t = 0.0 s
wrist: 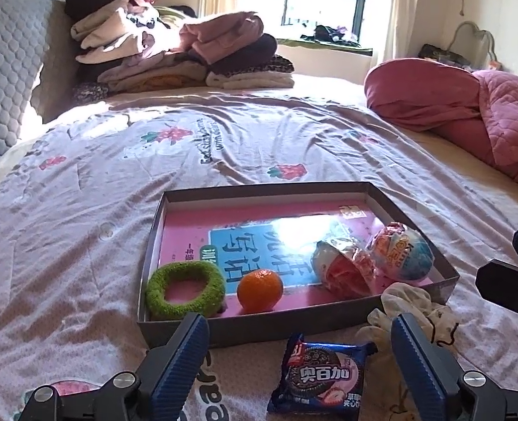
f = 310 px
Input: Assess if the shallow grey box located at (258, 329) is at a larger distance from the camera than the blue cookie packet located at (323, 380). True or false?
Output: True.
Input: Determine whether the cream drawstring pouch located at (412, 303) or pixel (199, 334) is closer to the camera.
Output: Pixel (199, 334).
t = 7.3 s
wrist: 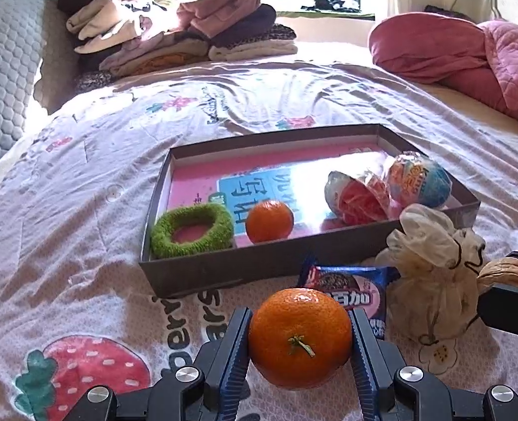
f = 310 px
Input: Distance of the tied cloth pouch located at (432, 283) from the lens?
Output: 6.9 inches.
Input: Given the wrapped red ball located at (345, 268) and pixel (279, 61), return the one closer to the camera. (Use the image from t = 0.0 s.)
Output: The wrapped red ball located at (345, 268).
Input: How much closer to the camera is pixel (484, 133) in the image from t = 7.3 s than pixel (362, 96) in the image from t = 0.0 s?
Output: 29.3 inches.
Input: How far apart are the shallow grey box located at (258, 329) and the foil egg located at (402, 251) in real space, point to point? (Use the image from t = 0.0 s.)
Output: 6.0 inches.
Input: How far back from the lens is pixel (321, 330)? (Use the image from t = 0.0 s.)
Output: 9.6 inches.
